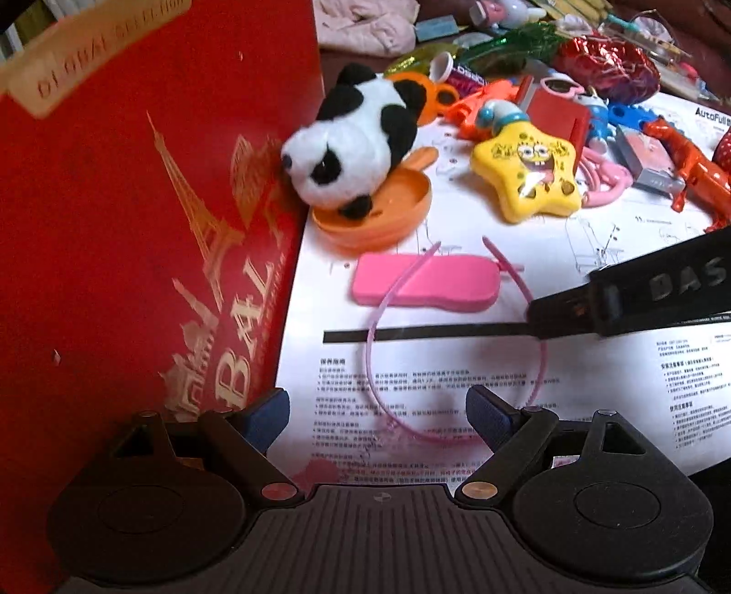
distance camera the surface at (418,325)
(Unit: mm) That's 214 millimetres.
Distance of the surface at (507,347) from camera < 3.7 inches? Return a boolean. false
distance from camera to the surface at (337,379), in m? Maybe 0.206 metres.
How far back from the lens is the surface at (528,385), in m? 0.185 metres from the camera.
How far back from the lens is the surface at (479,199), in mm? 261 millimetres, roughly.
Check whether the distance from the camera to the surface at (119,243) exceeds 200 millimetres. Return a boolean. false
